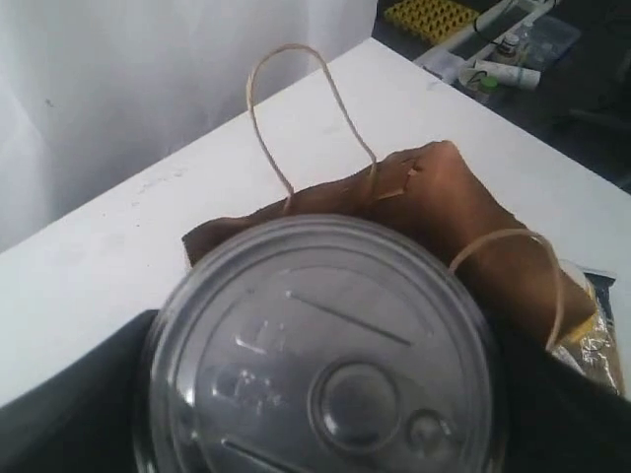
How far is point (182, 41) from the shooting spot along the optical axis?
0.661m

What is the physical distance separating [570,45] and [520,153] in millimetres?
1566

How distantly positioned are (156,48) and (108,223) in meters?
0.235

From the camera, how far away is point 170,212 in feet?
2.076

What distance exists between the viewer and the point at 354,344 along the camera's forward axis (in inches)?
3.39

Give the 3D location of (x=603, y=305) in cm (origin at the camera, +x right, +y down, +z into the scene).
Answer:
(33.6, 10.6, 56.9)

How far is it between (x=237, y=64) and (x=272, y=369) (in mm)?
728

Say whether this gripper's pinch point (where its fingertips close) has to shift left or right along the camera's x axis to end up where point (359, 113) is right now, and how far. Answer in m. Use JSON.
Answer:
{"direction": "right", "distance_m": 0.069}

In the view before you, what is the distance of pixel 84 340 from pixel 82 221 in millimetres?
162

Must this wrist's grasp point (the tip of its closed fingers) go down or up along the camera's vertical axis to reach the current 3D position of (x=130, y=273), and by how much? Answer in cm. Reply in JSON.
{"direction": "down", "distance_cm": 3.7}

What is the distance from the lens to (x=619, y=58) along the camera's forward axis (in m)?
2.141

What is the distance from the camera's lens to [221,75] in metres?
0.747

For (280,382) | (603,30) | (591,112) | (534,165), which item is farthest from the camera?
(603,30)

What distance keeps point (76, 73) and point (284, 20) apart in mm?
321

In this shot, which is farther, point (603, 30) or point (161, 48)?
point (603, 30)

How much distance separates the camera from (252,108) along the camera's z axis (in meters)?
0.755

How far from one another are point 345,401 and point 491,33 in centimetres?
224.9

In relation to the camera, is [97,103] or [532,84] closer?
[97,103]

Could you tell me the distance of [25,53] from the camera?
0.533 m

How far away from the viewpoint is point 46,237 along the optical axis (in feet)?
1.965

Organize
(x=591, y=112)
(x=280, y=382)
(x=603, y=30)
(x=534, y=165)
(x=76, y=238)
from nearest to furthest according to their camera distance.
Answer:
(x=280, y=382) < (x=76, y=238) < (x=534, y=165) < (x=591, y=112) < (x=603, y=30)

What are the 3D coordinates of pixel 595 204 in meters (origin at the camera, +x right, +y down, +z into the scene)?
(0.394, -0.014, 0.686)

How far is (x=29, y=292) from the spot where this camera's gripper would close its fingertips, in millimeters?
546

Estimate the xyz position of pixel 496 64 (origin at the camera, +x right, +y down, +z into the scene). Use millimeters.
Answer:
(706, -583, 1897)

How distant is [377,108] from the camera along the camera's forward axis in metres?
0.775

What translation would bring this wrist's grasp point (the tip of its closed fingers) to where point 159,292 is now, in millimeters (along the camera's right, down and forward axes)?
(-181, 58, 445)

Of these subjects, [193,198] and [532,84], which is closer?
[193,198]
